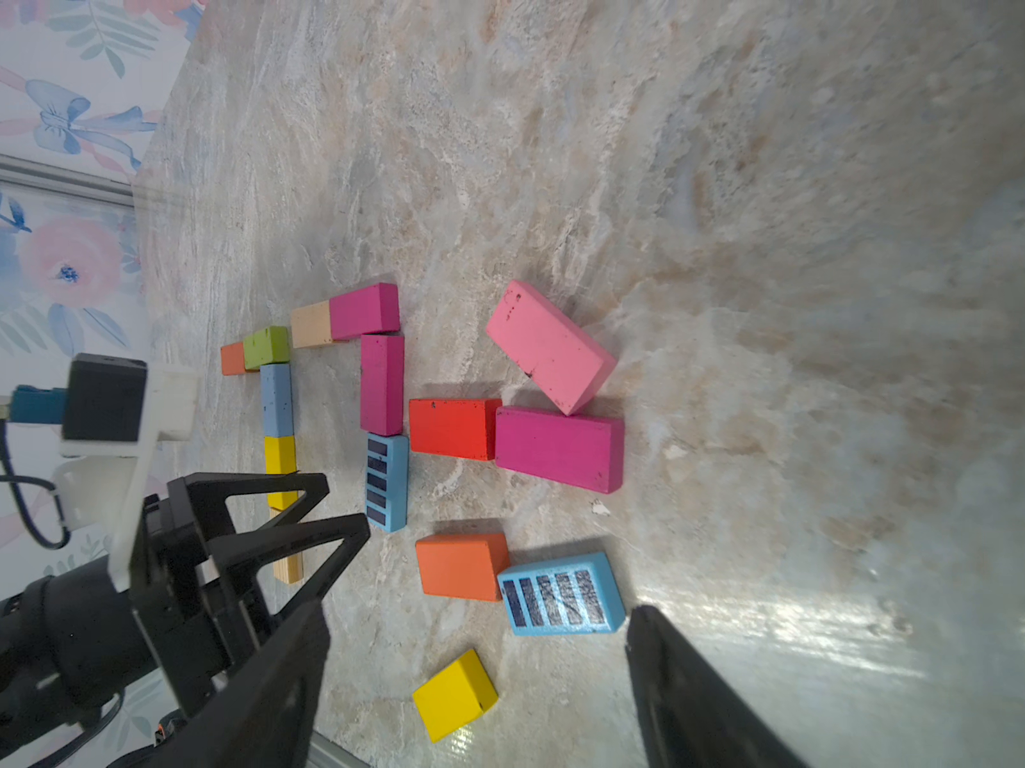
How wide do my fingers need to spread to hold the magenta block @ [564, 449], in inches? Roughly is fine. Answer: 1 inch
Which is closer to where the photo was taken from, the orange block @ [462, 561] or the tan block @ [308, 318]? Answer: the orange block
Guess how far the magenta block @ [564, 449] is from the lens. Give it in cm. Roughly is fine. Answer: 19 centimeters
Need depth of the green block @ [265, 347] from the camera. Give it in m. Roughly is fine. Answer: 0.39 meters
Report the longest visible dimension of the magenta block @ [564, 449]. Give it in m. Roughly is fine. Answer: 0.06 meters
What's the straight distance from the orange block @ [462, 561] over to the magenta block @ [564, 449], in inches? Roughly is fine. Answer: 4 inches
